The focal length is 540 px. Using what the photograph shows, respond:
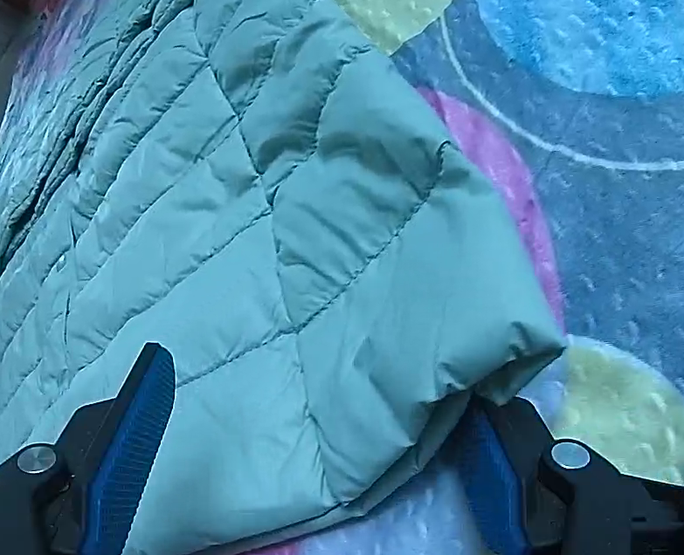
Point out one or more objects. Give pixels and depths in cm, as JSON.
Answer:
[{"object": "jacket", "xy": [228, 192], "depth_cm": 18.7}]

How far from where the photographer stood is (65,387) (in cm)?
23.7

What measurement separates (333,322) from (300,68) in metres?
0.085

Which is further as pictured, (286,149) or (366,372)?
(286,149)

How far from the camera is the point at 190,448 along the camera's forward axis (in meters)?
0.150

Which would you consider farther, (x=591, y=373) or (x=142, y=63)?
(x=142, y=63)

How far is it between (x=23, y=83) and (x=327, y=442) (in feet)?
4.508

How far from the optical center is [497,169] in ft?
0.412

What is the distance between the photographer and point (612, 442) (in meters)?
0.090

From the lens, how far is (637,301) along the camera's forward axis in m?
0.095

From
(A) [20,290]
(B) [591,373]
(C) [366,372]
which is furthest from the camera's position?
(A) [20,290]

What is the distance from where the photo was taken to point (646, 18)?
10.3 cm

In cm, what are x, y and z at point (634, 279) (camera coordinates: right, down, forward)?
(5.9, 0.2, 9.7)

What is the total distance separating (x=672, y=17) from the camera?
0.317 ft

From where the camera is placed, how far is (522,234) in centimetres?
11.7

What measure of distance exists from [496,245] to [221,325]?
92 mm

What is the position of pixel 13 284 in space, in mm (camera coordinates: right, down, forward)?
(-249, 11, 355)

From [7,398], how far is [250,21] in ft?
1.029
